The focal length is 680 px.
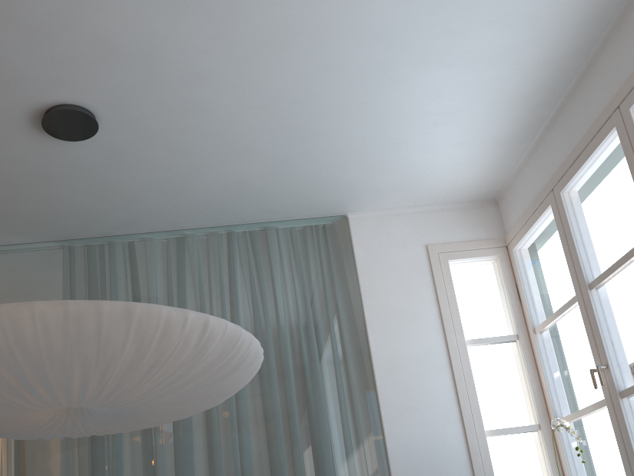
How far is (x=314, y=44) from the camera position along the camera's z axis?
2839 millimetres

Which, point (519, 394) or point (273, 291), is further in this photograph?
point (519, 394)

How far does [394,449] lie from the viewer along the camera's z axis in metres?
3.63

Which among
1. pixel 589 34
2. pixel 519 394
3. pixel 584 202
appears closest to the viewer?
pixel 589 34

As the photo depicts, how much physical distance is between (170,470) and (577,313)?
2646 cm

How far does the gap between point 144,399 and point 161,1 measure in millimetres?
1422

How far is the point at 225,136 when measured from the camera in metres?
3.32

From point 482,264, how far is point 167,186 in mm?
39031

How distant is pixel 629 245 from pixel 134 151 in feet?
86.1

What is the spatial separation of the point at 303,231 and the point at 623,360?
110 ft

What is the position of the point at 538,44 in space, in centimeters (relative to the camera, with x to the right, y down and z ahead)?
(94, -82, 305)

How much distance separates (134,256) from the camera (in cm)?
401

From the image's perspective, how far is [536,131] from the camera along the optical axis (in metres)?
3.68

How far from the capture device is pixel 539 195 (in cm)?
374

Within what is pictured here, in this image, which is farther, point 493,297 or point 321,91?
point 493,297

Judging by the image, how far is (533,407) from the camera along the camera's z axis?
21.4m

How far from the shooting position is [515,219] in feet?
13.4

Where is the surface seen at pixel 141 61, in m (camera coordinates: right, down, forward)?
(-0.70, -0.70, 2.78)

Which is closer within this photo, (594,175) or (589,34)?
(589,34)

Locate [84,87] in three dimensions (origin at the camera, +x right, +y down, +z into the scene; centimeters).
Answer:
(-97, -62, 286)

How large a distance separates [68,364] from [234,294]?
1976 millimetres

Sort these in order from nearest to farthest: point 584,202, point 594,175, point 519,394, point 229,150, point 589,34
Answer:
point 589,34
point 229,150
point 584,202
point 519,394
point 594,175

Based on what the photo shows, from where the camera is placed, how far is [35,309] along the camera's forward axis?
1.89 metres
